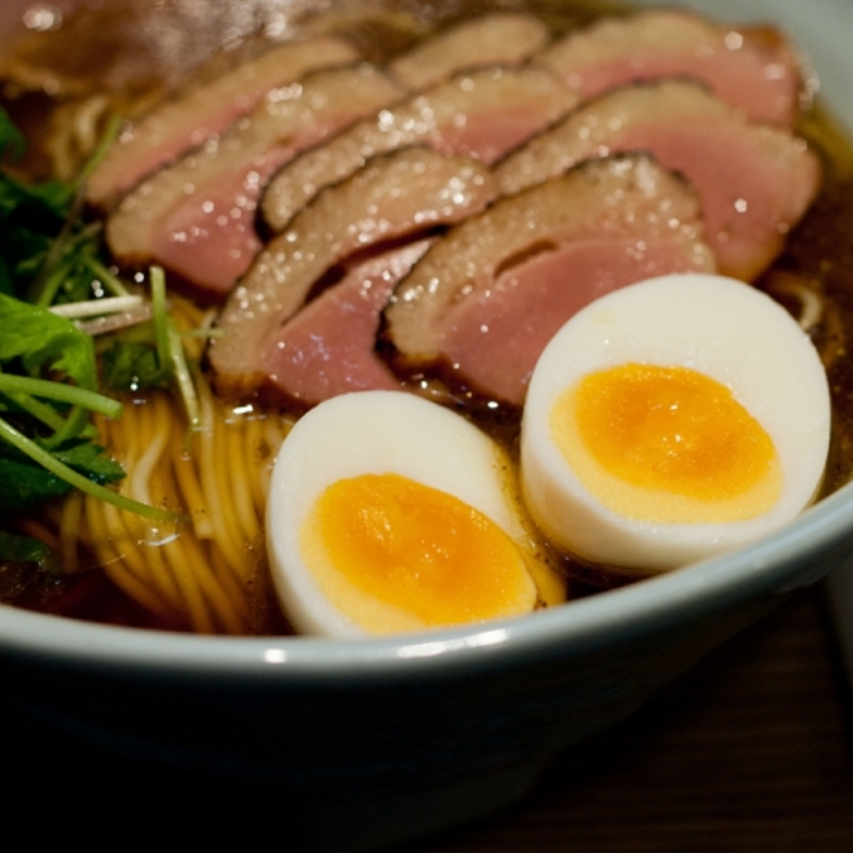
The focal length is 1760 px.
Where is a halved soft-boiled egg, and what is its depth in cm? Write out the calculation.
Location: (673, 422)
Endpoints: (525, 500), (813, 349)
Apparent span = sqrt((813 - 525)^2 + (500 - 349)^2) = 325 px
Actual span ≈ 5.0 cm
Depth = focal length * actual span / apparent span = 1760 * 5.0 / 325 = 27.1 cm
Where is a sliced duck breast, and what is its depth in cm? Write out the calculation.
Location: (542, 269)
Endpoints: (395, 358), (686, 185)
Apparent span = sqrt((686 - 395)^2 + (358 - 185)^2) = 339 px
Actual span ≈ 5.9 cm
Depth = focal length * actual span / apparent span = 1760 * 5.9 / 339 = 30.6 cm
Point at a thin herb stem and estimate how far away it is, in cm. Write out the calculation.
Location: (98, 306)
Endpoints: (48, 310), (146, 301)
Apparent span = sqrt((146 - 48)^2 + (310 - 301)^2) = 98 px
Actual span ≈ 1.7 cm
Depth = focal length * actual span / apparent span = 1760 * 1.7 / 98 = 30.5 cm
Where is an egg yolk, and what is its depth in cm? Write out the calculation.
Location: (411, 555)
Endpoints: (304, 525), (535, 592)
Apparent span = sqrt((535 - 304)^2 + (592 - 525)^2) = 241 px
Actual span ≈ 3.5 cm
Depth = focal length * actual span / apparent span = 1760 * 3.5 / 241 = 25.6 cm
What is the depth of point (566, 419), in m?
0.268
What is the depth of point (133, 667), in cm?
20.8
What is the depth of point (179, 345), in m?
0.296
